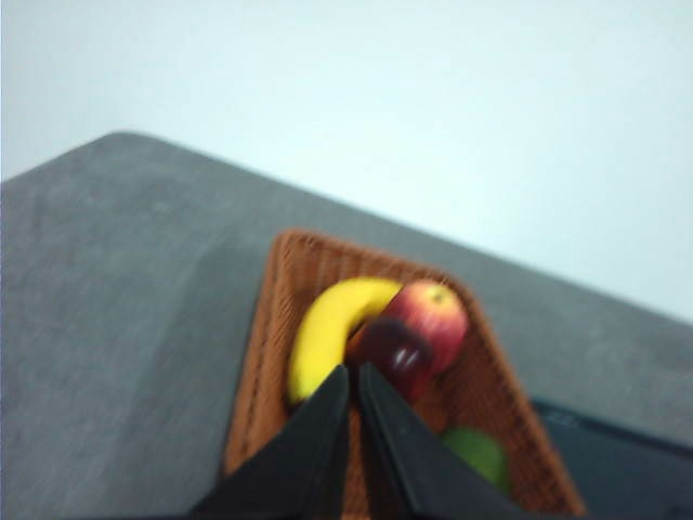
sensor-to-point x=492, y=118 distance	71.3cm
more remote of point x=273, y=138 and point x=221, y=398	Point x=273, y=138
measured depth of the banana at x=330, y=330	36.1cm
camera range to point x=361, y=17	64.9cm
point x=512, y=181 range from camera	76.1cm
